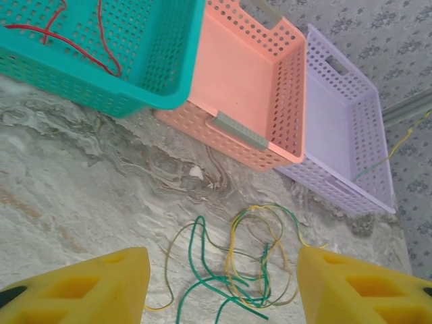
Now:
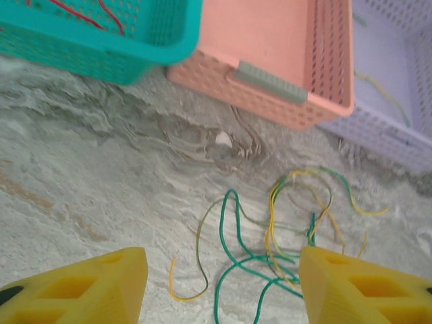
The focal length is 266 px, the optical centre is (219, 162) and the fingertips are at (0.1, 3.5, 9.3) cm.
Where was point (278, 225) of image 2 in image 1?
[237, 251]
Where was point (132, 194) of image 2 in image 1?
[113, 212]
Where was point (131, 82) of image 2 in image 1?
[124, 115]
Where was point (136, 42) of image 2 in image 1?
[138, 87]
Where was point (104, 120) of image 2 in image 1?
[95, 145]
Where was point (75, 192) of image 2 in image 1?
[62, 206]
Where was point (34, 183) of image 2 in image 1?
[26, 195]
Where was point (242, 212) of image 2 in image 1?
[207, 237]
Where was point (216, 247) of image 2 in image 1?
[182, 267]
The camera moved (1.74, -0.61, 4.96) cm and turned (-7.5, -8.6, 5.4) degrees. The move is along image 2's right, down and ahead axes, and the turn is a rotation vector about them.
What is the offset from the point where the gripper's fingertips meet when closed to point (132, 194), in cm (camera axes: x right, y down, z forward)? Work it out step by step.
In image 1: (113, 212)
Lens distortion: small
With the camera's turn undone = (113, 212) rotated by (7.5, 8.6, -5.4) degrees = (162, 182)
Shift in x = 162 - 132 = 30 px
Pixels from centre = 162 - 219 = -57 px
Depth = (focal length * move right - pixels from centre * move ahead) / shift = (266 * 1.74 - (-57) * 4.96) / 30 = (462.84 - (-282.72)) / 30 = 745.56 / 30 = 24.9 cm
Right of the camera = (x - centre x) * depth / focal length = (132 - 219) * 24.9 / 266 = -8.1 cm
Down from the camera = (y - centre y) * depth / focal length = (194 - 162) * 24.9 / 266 = 3.0 cm
Offset = (right, down, depth) - fingertips = (-8.1, 3.0, 24.9) - (0.1, 3.5, 9.3) = (-8.2, -0.5, 15.6) cm
Between the fingers? no
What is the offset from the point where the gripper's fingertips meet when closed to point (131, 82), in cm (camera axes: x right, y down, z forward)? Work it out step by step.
In image 1: (124, 115)
Lens distortion: small
With the camera's turn undone = (124, 115) rotated by (7.5, 8.6, -5.4) degrees = (159, 88)
Shift in x = 159 - 131 = 28 px
Pixels from centre = 159 - 219 = -60 px
Depth = (focal length * move right - pixels from centre * move ahead) / shift = (266 * 1.74 - (-60) * 4.96) / 28 = (462.84 - (-297.6)) / 28 = 760.44 / 28 = 27.2 cm
Right of the camera ~ -9.1 cm
Down from the camera ~ -8.3 cm
Offset = (right, down, depth) - fingertips = (-9.1, -8.3, 27.2) - (0.1, 3.5, 9.3) = (-9.2, -11.8, 17.9) cm
Between the fingers? no
